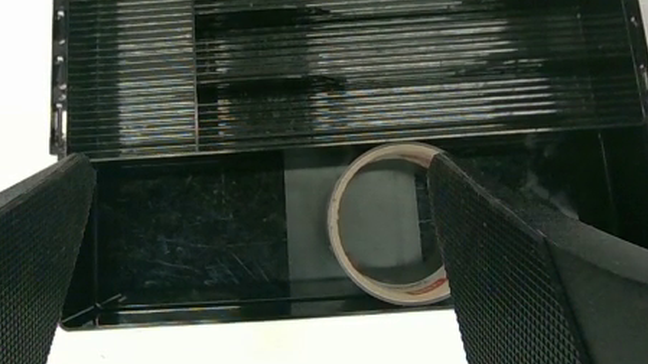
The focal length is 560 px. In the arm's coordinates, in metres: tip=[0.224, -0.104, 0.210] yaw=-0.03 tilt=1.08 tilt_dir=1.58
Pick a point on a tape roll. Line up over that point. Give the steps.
Tape roll: at (422, 292)
Where the gripper would land: (285, 219)
Gap right in the image ≈ 0.073 m
Gap up in the image ≈ -0.038 m
Image right, in the arm's axes = (cos(yaw), sin(yaw)) = (cos(-0.03), sin(-0.03)) = (1.000, -0.030)
Image up, in the arm's axes = (-sin(yaw), cos(yaw)) = (0.030, 1.000)
Move = gap right × image right + gap up × image up = 0.073 × (1.000, -0.030) + (-0.038) × (0.030, 1.000) = (0.072, -0.040) m
Target = tip + move = (0.224, -0.104) + (0.072, -0.040) = (0.296, -0.144) m
Distance to move = √(0.072² + (-0.040)²) = 0.082 m
Already lined up (within 0.02 m)? 0.082 ≥ 0.02, so no
